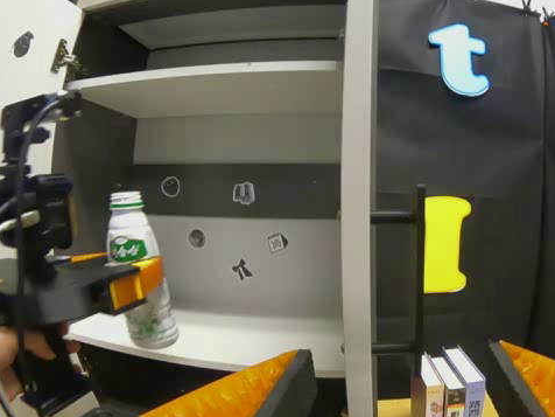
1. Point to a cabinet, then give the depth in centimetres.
<227, 94>, 60 centimeters
